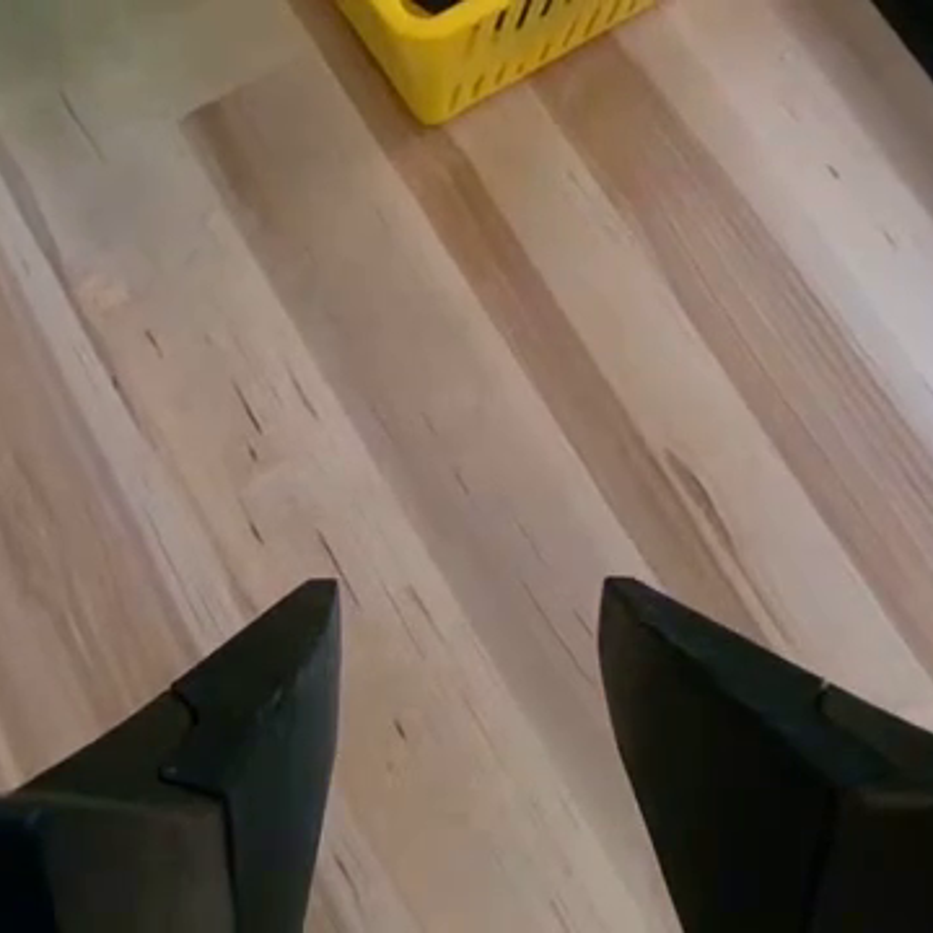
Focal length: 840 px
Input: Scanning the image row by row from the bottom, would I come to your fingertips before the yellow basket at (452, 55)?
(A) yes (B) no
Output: (A) yes
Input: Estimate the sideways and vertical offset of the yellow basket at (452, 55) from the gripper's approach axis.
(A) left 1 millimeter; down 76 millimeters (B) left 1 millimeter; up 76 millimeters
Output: (B) left 1 millimeter; up 76 millimeters
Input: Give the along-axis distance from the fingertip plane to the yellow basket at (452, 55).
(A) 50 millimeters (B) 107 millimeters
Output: (B) 107 millimeters
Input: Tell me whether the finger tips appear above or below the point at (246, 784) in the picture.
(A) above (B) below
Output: (A) above
